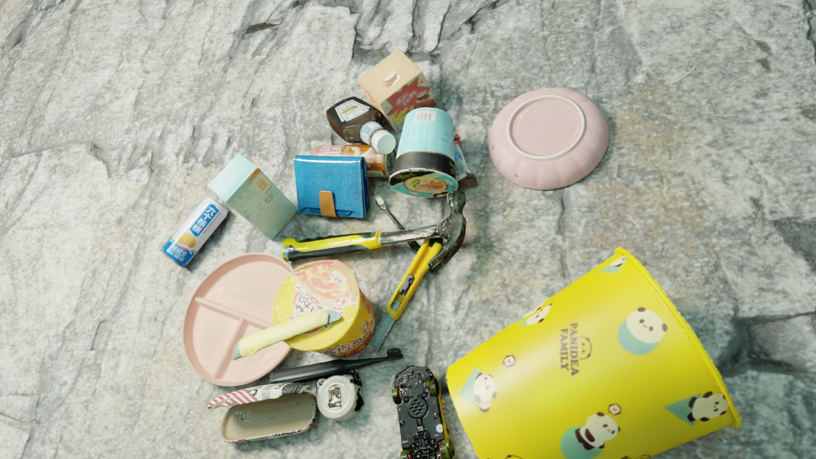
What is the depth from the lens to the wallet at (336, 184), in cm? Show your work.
Edges: (296, 186), (368, 186)
Real size parallel to the image plane ≈ 12.3 cm
Apparent size = 368 - 296 = 72 px
Focal length ≈ 580 px
Depth = focal length × real size / apparent size = 580 × 12.3 / 72 = 99.1 cm
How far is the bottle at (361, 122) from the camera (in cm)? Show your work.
Edges: (329, 108), (394, 150)
Real size parallel to the image plane ≈ 13.4 cm
Apparent size = √((394 - 329)² + (150 - 108)²) = 77 px
Depth = focal length × real size / apparent size = 580 × 13.4 / 77 = 100.9 cm
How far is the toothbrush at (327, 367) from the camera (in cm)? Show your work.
Edges: (268, 380), (402, 354)
Real size parallel to the image plane ≈ 20.7 cm
Apparent size = √((402 - 268)² + (380 - 354)²) = 136 px
Depth = focal length × real size / apparent size = 580 × 20.7 / 136 = 88.3 cm
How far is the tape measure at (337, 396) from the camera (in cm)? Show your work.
Edges: (340, 374), (340, 421)
Real size parallel to the image plane ≈ 6.9 cm
Apparent size = 421 - 374 = 47 px
Depth = focal length × real size / apparent size = 580 × 6.9 / 47 = 85.1 cm
